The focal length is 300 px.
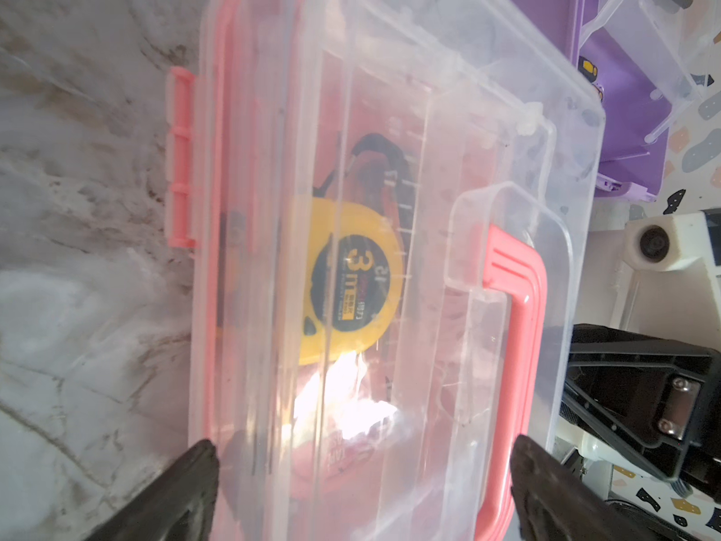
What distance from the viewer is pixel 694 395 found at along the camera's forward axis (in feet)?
0.452

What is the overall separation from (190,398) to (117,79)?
0.149 meters

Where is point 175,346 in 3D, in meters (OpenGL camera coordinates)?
(-0.096, -0.037, -0.158)

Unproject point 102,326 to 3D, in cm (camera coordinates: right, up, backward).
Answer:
(-11.9, -2.4, -14.1)

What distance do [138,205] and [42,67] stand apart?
5.5cm

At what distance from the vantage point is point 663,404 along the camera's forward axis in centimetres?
14.5

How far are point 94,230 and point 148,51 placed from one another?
0.079 metres

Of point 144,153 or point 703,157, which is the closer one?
point 144,153

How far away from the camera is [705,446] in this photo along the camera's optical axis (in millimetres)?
139

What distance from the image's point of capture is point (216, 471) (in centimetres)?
9.3

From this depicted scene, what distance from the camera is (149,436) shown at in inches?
6.14

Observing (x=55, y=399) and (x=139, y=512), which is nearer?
(x=139, y=512)

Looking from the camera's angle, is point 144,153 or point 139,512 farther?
point 144,153

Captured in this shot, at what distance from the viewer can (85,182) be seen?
13.3cm

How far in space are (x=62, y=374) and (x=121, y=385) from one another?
0.022 m

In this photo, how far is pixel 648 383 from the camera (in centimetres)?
15.0

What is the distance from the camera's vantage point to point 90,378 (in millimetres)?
140
